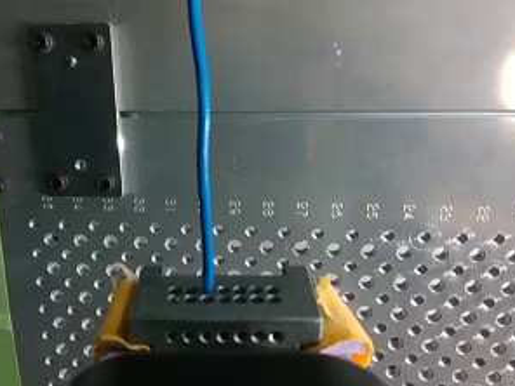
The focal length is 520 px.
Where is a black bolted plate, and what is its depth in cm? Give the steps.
Location: (73, 105)
Edge pixels: (70, 25), (79, 195)
Apparent size = √((79 - 70)² + (195 - 25)²) = 170 px
Physical size ≈ 9.7 cm
Depth = focal length · physical size / apparent size = 520 · 9.7 / 170 = 29.7 cm
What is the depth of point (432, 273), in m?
0.31
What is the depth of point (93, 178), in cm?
31.7
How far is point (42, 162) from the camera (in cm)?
32.2
